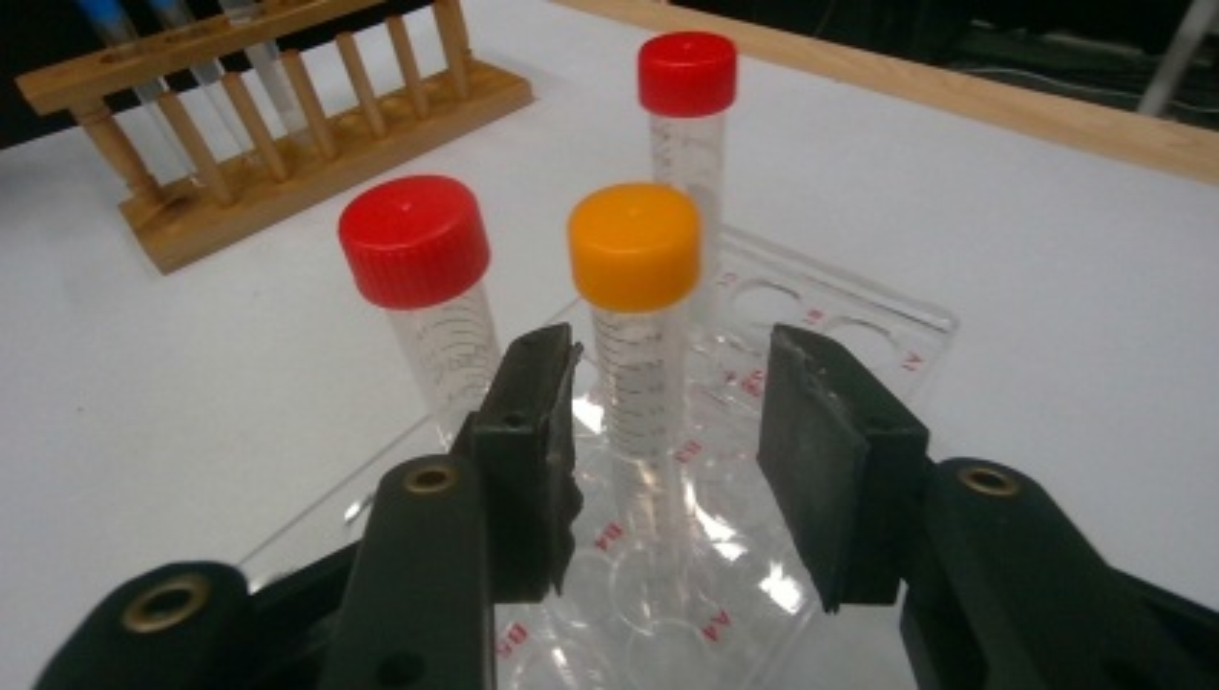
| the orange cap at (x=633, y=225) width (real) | 19 mm |
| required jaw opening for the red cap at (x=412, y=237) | 20 mm |
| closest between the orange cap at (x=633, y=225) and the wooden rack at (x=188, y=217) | The orange cap |
